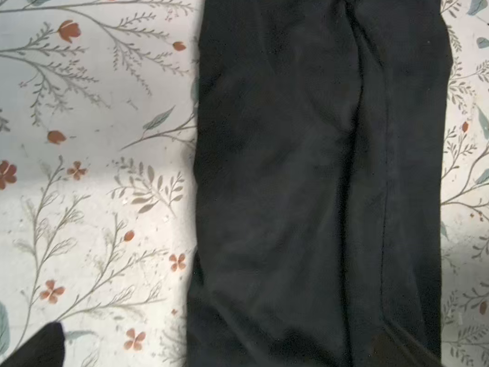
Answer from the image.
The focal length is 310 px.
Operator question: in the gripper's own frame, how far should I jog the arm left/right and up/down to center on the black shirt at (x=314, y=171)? To line the gripper up with the black shirt at (x=314, y=171) in its own frame, it should move 7.6 centimeters to the right and 2.4 centimeters down.
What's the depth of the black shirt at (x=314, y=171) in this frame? The distance from the camera to the black shirt comes out to 23.4 centimeters.
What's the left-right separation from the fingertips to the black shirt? Measured left/right from the fingertips, the black shirt sits 7.6 centimeters to the right.
